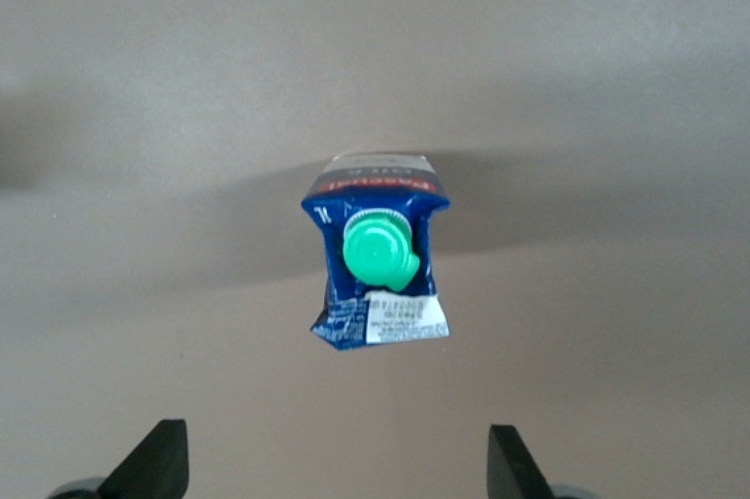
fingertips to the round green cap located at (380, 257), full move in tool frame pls Right: 1.4 cm, up: 5.8 cm, forward: 6.2 cm.
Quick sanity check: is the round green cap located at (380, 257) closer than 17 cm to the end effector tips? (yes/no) Yes.
